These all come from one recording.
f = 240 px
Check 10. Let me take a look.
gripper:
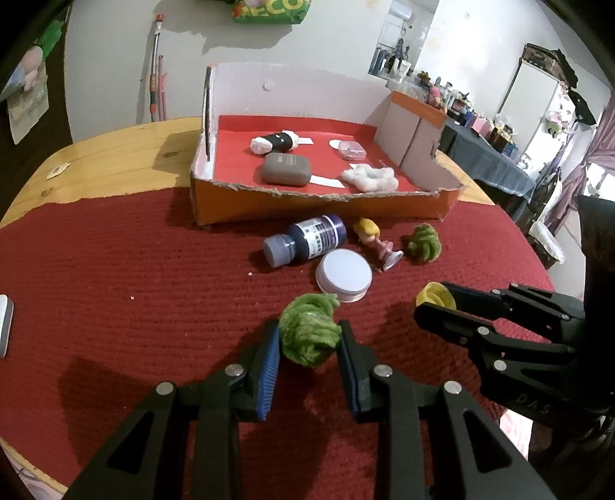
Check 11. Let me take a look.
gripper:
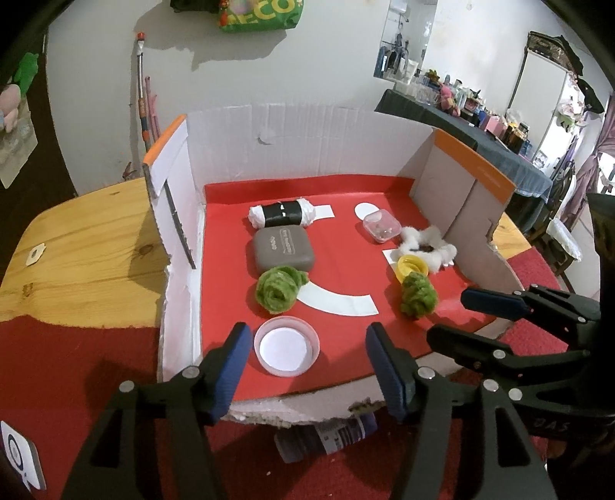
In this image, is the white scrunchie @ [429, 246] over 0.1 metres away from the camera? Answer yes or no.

Yes.

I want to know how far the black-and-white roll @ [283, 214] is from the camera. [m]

0.210

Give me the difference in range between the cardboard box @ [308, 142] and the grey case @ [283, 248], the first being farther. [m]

0.031

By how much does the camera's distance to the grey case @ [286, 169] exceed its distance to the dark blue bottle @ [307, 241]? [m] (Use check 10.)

0.052

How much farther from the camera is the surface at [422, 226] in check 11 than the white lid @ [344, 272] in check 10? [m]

0.097

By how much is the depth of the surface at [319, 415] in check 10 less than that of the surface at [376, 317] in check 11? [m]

0.066

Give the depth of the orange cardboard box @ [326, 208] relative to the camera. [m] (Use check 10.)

0.172

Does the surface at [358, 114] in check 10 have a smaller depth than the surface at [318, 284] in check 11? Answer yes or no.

No.

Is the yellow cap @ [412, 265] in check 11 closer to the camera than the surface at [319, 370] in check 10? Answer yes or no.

No.

